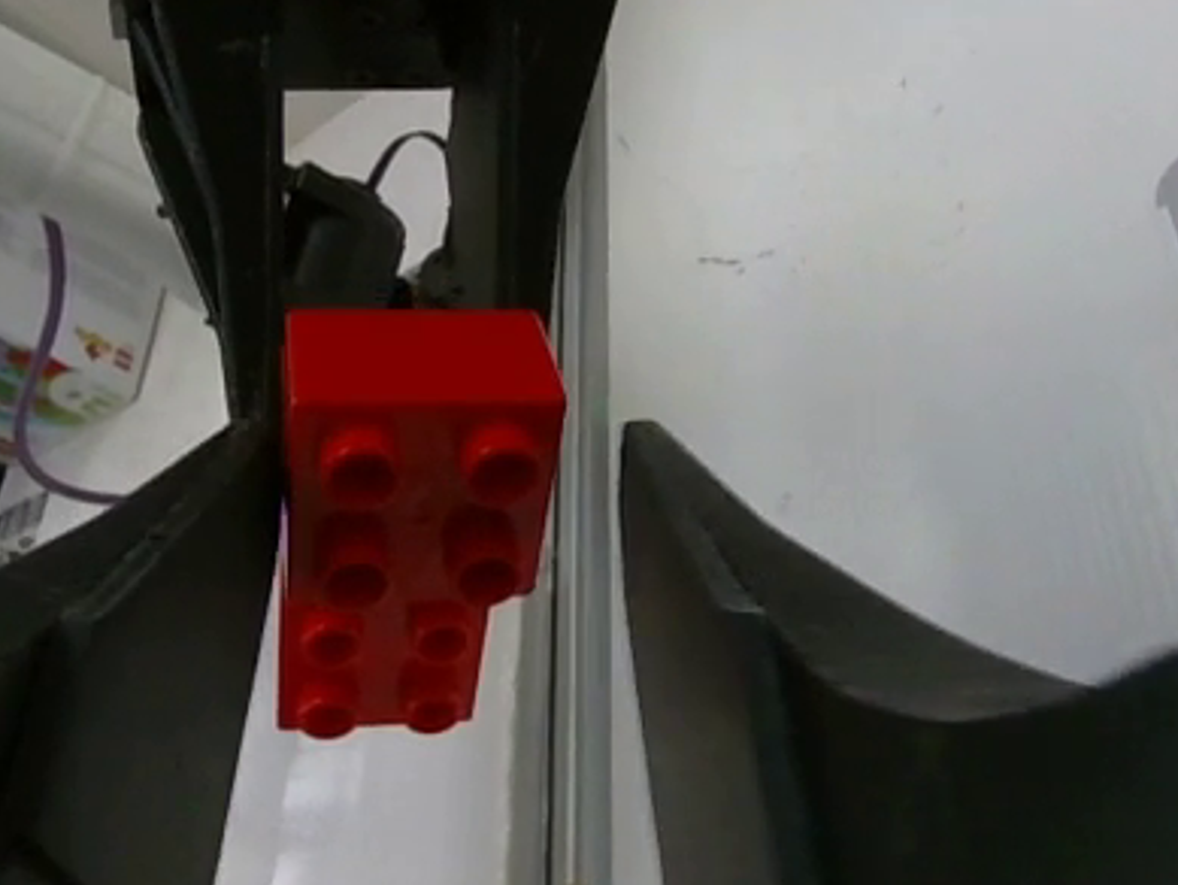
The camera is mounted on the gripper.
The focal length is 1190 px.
A grasp on the red lego requires a jaw opening of about thirty millimetres.
The image puts the red lego at a depth of one hundred thirty-four millimetres.
